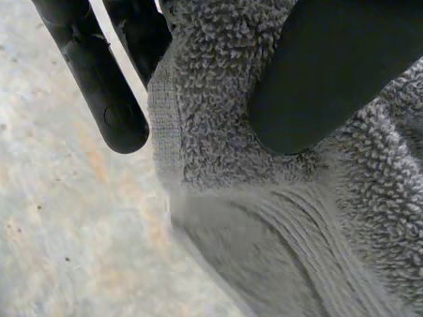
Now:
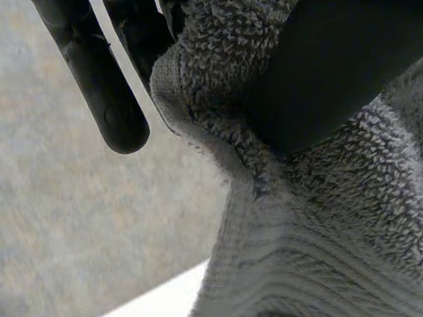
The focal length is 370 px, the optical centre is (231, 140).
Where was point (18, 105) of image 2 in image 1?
[125, 280]
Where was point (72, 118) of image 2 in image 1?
[183, 293]
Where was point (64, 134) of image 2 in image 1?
[173, 313]
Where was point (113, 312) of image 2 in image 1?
out of view
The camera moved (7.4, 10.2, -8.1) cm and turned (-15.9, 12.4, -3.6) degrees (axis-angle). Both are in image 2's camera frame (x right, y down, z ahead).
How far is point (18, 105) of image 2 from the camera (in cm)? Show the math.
Same point in image 1: (125, 280)
Lens distortion: small
Without the rotation = (125, 280) rotated by (15.9, -12.4, 3.6) degrees = (35, 169)
Shift in y = 169 - 105 = 64 px
Pixels from centre = 169 - 140 = 29 px
Depth = (focal length · move down - pixels from centre · move ahead) / shift = (370 · 10.2 - 29 · (-8.1)) / 64 = (3774 - (-234.9)) / 64 = 4008.9 / 64 = 62.6 cm
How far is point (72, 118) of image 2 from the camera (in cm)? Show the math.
Same point in image 1: (183, 293)
Lens distortion: small
Without the rotation = (183, 293) rotated by (15.9, -12.4, 3.6) degrees = (98, 182)
Shift in y = 182 - 118 = 64 px
Pixels from centre = 182 - 140 = 42 px
Depth = (focal length · move down - pixels from centre · move ahead) / shift = (370 · 10.2 - 42 · (-8.1)) / 64 = (3774 - (-340.2)) / 64 = 4114.2 / 64 = 64.3 cm
